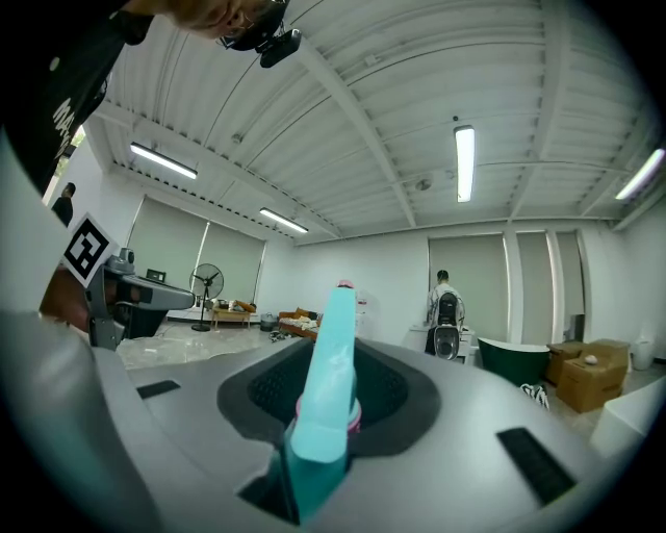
closer one? the surface at column 296, row 169 / the surface at column 313, row 205
The surface at column 296, row 169.
which one closer to camera, the surface at column 380, row 129 or the surface at column 453, row 217?
The surface at column 380, row 129.
depth from camera for the surface at column 286, row 263
482 centimeters.
Depth-wise, which is further back, the surface at column 189, row 271 or the surface at column 392, row 141?
The surface at column 189, row 271.
How far are the surface at column 189, row 271 and the surface at column 392, row 141 from each other?
461 centimeters.
